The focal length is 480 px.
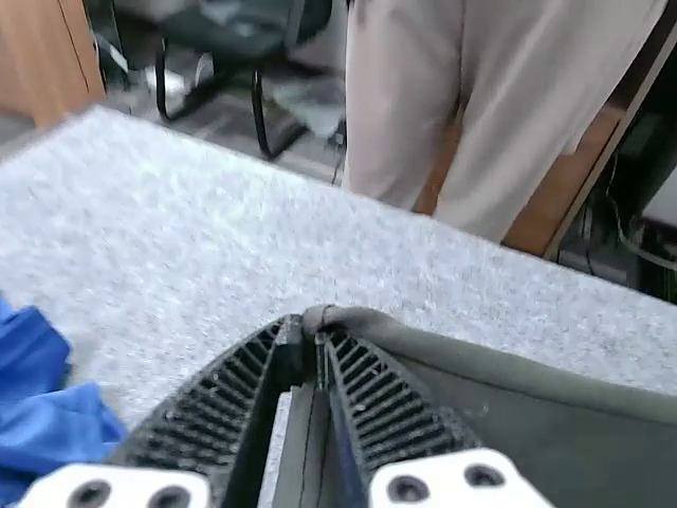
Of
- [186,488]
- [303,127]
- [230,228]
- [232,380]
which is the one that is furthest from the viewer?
[303,127]

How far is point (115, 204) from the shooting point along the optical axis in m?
0.433

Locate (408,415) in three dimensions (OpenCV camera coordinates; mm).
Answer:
(16, 32, 92)

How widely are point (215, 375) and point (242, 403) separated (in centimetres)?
1.0

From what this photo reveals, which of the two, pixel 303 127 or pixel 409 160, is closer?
pixel 409 160

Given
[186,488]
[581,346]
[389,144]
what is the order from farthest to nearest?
[389,144] > [581,346] > [186,488]

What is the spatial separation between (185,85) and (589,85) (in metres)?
1.668

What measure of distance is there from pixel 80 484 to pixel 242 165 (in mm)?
425

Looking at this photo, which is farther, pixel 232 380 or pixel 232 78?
pixel 232 78

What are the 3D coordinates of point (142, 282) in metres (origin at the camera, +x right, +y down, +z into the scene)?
(-0.141, 0.026, 0.369)

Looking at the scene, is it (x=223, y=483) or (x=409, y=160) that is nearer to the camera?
(x=223, y=483)

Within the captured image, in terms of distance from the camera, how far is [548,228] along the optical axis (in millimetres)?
1040

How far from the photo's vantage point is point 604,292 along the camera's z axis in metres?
0.370

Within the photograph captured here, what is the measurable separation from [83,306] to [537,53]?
47.0cm

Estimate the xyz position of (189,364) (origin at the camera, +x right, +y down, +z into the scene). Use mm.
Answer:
(-90, 77, 318)

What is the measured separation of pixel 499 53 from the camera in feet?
1.651

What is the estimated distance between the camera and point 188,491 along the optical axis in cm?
7.0

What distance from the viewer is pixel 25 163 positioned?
1.563ft

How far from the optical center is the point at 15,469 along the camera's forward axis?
0.236m

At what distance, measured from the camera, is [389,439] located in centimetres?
8.6

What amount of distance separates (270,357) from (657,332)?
0.341 m

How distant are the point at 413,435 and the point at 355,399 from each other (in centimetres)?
1.5

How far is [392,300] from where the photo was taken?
36.2 cm
